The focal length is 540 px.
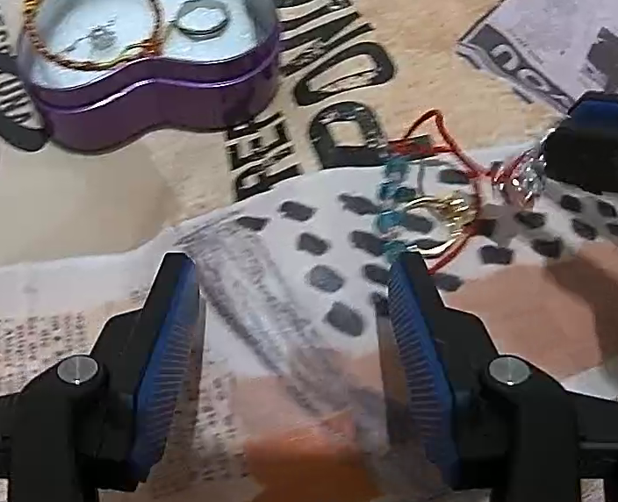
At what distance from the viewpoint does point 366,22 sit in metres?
0.209

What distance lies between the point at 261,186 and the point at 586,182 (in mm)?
97

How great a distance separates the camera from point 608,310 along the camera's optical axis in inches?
5.82

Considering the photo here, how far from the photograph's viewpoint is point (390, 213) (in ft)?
0.533

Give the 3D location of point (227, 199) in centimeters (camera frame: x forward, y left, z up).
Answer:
(17.0, 2.6, 1.6)

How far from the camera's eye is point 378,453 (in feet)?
0.399

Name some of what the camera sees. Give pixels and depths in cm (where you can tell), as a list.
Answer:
- purple heart-shaped tin (154,59): 16.8 cm
- silver ring (203,19)
- red-gold bangle (93,24)

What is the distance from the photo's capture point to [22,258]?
0.165 meters

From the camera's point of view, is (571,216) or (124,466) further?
(571,216)

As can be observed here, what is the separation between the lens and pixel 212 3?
0.643ft

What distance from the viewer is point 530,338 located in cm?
14.2

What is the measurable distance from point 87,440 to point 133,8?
6.93 inches

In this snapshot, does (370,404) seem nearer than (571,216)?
Yes

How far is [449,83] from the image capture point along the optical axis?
0.190 meters

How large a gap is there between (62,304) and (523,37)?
0.747ft

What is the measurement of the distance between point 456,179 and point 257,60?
80 millimetres

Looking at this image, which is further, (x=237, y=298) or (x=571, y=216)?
(x=571, y=216)

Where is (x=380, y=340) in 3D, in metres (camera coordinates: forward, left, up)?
(0.141, -0.019, -0.024)
